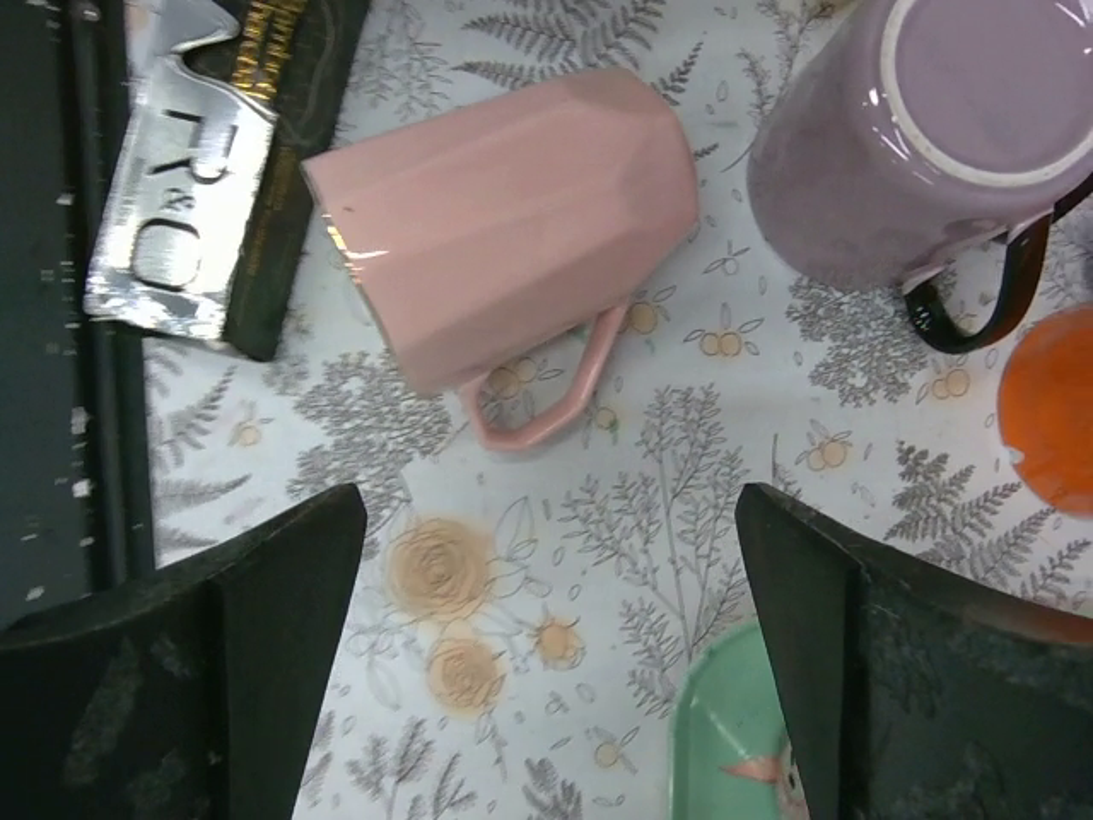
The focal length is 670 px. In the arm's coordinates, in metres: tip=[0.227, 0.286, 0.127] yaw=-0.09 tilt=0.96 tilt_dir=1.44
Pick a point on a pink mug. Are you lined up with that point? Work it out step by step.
Pink mug: pixel (496, 222)
Where the gripper would land, going straight down: (531, 492)
Offset right in the image ≈ -0.013 m
Offset up in the image ≈ 0.077 m
Image right, in the arm's axes = (cos(yaw), sin(yaw)) = (cos(-0.09), sin(-0.09)) = (0.996, -0.090)
Image up, in the arm's axes = (-sin(yaw), cos(yaw)) = (0.090, 0.996)
Move = offset right * image right + offset up * image up = -0.013 * (0.996, -0.090) + 0.077 * (0.090, 0.996) = (-0.006, 0.078) m
Target = tip + move = (0.227, 0.286) + (-0.006, 0.078) = (0.221, 0.364) m
Distance to move = sqrt((-0.006)^2 + 0.078^2) = 0.078 m
Lined up (within 0.02 m)? 0.078 >= 0.02, so no
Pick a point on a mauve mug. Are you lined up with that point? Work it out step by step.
Mauve mug: pixel (931, 135)
Where the gripper would land, going straight down: (531, 492)
Offset right in the image ≈ 0.110 m
Offset up in the image ≈ 0.101 m
Image right, in the arm's axes = (cos(yaw), sin(yaw)) = (cos(-0.09), sin(-0.09)) = (0.996, -0.090)
Image up, in the arm's axes = (-sin(yaw), cos(yaw)) = (0.090, 0.996)
Move = offset right * image right + offset up * image up = 0.110 * (0.996, -0.090) + 0.101 * (0.090, 0.996) = (0.119, 0.091) m
Target = tip + move = (0.227, 0.286) + (0.119, 0.091) = (0.346, 0.377) m
Distance to move = sqrt(0.119^2 + 0.091^2) = 0.150 m
Lined up (within 0.02 m)? 0.150 >= 0.02, so no
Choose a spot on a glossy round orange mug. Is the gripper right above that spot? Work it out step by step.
Glossy round orange mug: pixel (1046, 393)
Where the gripper would land, going straight down: (531, 492)
Offset right in the image ≈ 0.193 m
Offset up in the image ≈ 0.037 m
Image right, in the arm's axes = (cos(yaw), sin(yaw)) = (cos(-0.09), sin(-0.09)) = (0.996, -0.090)
Image up, in the arm's axes = (-sin(yaw), cos(yaw)) = (0.090, 0.996)
Move = offset right * image right + offset up * image up = 0.193 * (0.996, -0.090) + 0.037 * (0.090, 0.996) = (0.196, 0.019) m
Target = tip + move = (0.227, 0.286) + (0.196, 0.019) = (0.423, 0.305) m
Distance to move = sqrt(0.196^2 + 0.019^2) = 0.197 m
Lined up (within 0.02 m)? 0.197 >= 0.02, so no
